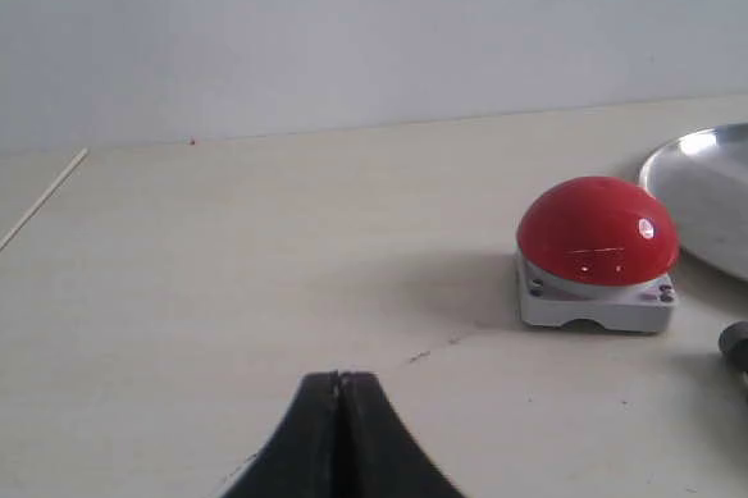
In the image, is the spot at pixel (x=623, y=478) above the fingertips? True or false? False.
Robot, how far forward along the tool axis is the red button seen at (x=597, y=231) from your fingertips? The red button seen at (x=597, y=231) is 24 cm ahead.
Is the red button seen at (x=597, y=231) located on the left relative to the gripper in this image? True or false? False.
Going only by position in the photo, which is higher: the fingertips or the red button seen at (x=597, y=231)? In the photo, the red button seen at (x=597, y=231) appears higher than the fingertips.
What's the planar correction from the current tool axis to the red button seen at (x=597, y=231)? The in-plane displacement from the gripper axis to the red button seen at (x=597, y=231) amounts to 15 cm right and 4 cm down.
